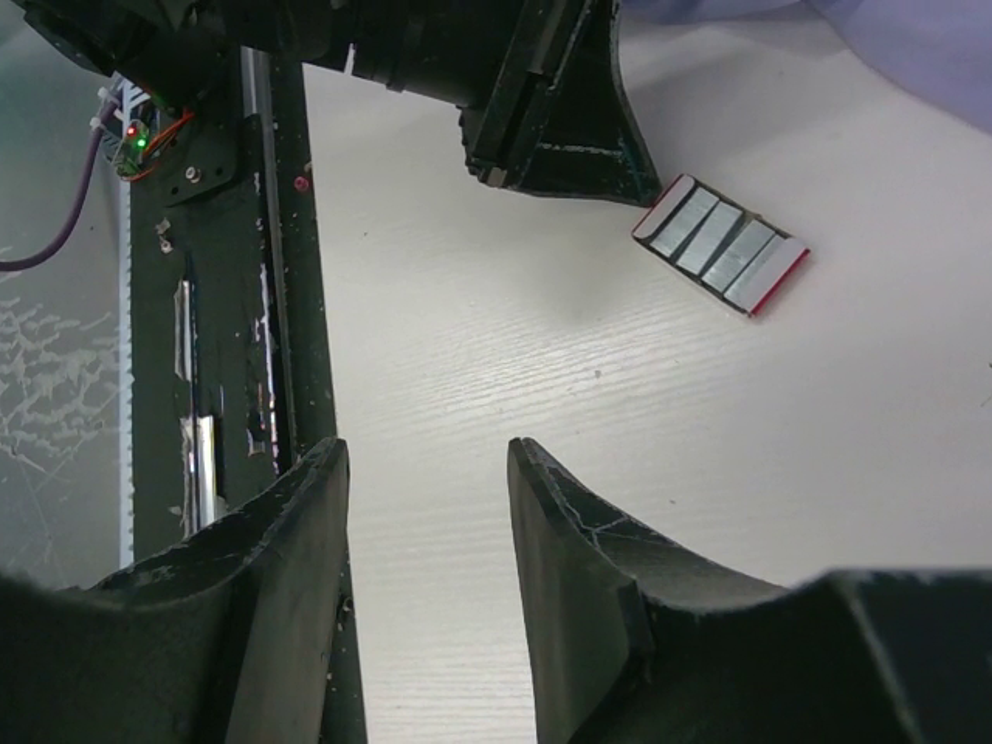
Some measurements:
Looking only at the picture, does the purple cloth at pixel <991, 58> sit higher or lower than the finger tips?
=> Higher
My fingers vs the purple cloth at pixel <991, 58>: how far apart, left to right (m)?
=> 0.225 meters right
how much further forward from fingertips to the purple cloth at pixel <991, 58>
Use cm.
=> Approximately 18.6 centimeters
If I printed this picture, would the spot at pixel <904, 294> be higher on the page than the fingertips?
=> Yes
